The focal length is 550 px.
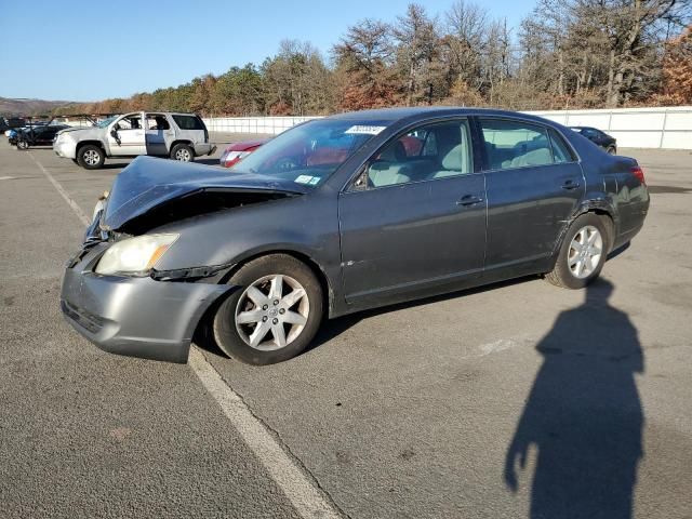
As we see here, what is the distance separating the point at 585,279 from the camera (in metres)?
4.99

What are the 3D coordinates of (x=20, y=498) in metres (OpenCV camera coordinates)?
(-1.32, 0.97, 2.22)

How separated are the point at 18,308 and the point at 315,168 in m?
2.72

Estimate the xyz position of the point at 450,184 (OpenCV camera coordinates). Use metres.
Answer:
(0.75, -0.54, 3.96)

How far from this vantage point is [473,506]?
2.19 m

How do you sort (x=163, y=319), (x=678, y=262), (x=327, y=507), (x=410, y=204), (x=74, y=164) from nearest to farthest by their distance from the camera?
(x=327, y=507) < (x=163, y=319) < (x=410, y=204) < (x=678, y=262) < (x=74, y=164)

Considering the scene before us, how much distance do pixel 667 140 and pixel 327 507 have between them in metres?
32.4

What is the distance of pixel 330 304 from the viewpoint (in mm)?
3580

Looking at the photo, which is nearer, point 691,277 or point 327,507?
point 327,507

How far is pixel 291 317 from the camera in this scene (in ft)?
11.2

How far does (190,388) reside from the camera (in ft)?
10.3

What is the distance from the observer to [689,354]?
3.63 meters

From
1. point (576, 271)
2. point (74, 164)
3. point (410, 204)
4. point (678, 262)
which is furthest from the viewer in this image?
point (74, 164)

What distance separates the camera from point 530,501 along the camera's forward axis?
2.22 m

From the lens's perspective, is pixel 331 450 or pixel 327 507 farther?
pixel 331 450

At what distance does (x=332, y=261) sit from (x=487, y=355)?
120 cm

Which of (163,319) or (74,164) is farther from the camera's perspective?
(74,164)

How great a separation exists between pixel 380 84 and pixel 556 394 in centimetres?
5119

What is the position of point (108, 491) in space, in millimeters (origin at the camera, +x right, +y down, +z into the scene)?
(-980, 958, 2270)

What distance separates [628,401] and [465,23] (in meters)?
55.6

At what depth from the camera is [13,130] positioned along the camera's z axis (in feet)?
111

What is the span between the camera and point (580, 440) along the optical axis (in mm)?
2641

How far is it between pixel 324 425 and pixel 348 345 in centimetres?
101
